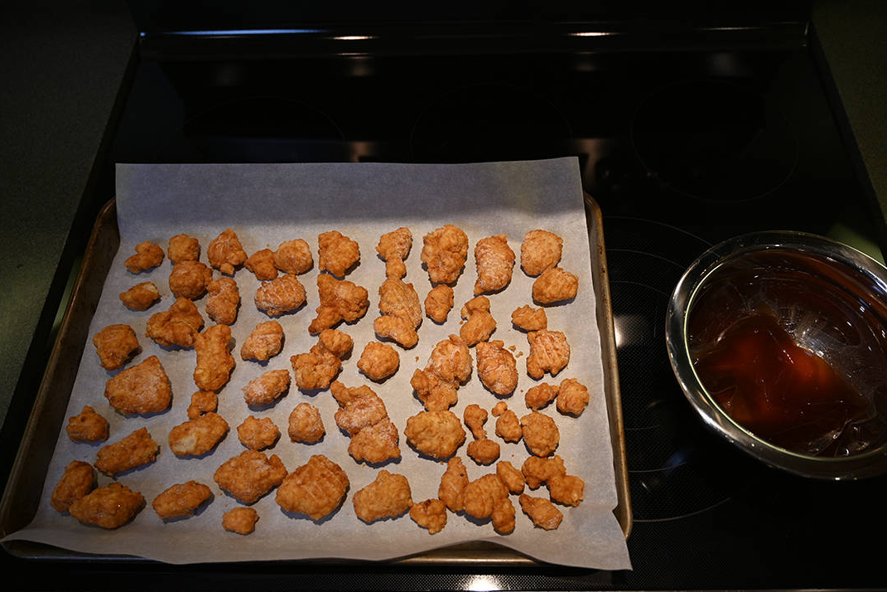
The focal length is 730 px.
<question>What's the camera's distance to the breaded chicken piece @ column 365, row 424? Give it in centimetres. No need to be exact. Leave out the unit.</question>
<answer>55</answer>
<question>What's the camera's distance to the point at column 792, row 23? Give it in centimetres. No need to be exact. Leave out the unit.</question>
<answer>73</answer>
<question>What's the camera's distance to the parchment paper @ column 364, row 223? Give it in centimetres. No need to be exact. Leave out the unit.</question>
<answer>64</answer>
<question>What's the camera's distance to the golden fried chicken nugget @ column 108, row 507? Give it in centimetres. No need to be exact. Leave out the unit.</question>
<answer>51</answer>
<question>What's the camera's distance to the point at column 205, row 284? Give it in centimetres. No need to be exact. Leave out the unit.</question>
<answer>61</answer>
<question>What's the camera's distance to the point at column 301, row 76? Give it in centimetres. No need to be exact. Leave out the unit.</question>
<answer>71</answer>
